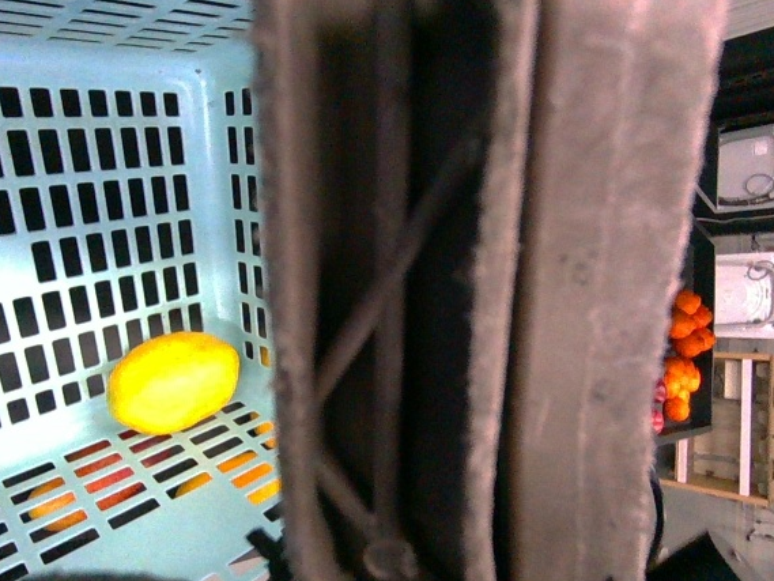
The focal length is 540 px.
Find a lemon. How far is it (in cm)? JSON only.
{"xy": [174, 381], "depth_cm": 31.4}
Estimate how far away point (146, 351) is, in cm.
31.9
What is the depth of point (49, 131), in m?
0.267
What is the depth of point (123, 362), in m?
0.317
